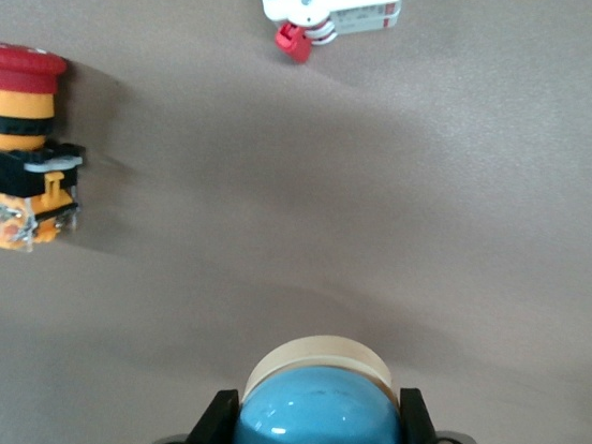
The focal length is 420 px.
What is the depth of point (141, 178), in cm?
18.0
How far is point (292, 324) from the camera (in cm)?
19.6
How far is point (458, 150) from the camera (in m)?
0.170
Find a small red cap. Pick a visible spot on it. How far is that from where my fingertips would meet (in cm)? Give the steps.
Where the fingertips would meet: at (318, 407), depth ≈ 16.4 cm
Small red cap: at (29, 71), depth ≈ 14.9 cm
Forward = object depth − fingertip depth = 14.9 − 16.4 = -1.5 cm
Right of the fingertips ≈ -10.3 cm
Down from the fingertips ≈ -12.6 cm
Total distance = √(forward² + right² + down²) = √((-1.5)² + (-10.3)² + (-12.6)²) = 16.3 cm
